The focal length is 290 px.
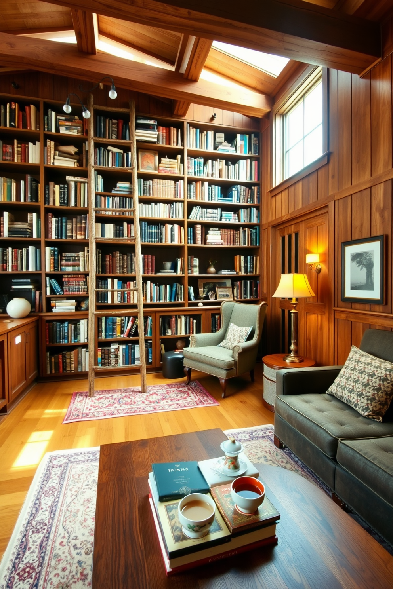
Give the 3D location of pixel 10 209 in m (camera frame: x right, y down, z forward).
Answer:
(-2.26, -1.04, 3.54)

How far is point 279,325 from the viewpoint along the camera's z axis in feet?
12.3

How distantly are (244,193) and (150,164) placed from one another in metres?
1.32

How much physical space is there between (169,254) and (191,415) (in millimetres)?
2232

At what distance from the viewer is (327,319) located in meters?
2.78

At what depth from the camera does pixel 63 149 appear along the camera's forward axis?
11.3 ft

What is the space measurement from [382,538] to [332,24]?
3.08 metres

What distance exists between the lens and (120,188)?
11.8 ft

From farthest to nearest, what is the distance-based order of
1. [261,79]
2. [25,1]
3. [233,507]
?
[261,79] → [25,1] → [233,507]

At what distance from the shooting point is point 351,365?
190cm

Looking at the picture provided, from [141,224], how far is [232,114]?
1977 mm

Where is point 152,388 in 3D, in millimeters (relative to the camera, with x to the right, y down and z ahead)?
(-482, 1040, 3199)

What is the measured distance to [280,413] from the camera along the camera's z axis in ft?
6.41

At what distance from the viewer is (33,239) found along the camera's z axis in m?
3.35

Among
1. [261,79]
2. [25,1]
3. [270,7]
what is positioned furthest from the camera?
[261,79]

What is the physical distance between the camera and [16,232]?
332cm

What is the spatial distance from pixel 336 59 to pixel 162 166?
2.15 meters

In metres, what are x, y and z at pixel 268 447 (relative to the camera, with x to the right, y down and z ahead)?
(0.50, 1.08, 2.04)

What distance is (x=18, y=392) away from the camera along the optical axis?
9.11 ft

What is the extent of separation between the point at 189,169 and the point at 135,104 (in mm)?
1016

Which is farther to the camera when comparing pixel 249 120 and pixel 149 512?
pixel 249 120

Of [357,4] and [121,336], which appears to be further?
[121,336]
